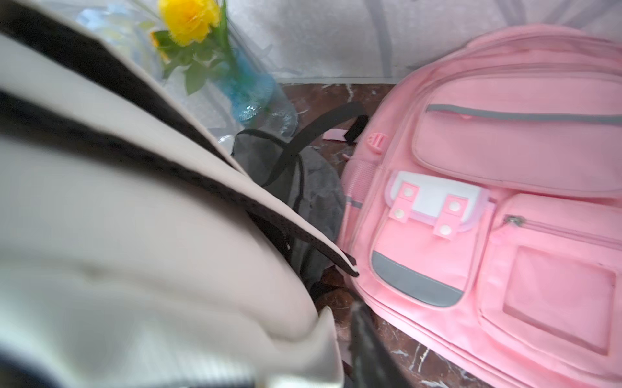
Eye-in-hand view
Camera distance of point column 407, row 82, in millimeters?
371 mm

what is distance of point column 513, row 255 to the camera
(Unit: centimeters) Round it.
24 cm

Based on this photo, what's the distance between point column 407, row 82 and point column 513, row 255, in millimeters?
280 mm

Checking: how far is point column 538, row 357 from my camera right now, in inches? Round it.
8 in

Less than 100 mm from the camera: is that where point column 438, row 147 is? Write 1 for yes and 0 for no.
0

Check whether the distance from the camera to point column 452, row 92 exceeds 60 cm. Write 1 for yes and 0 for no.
0

